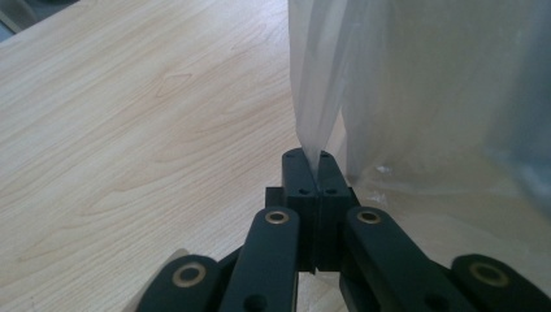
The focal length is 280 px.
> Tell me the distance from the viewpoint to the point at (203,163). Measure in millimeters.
174 millimeters
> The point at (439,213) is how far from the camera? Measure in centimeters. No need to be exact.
13 centimeters
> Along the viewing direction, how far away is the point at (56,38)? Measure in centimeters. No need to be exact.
26 centimeters
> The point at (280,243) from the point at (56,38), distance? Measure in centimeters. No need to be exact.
32 centimeters
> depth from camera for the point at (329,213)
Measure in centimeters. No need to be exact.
8 centimeters
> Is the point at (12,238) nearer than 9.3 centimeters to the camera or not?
no
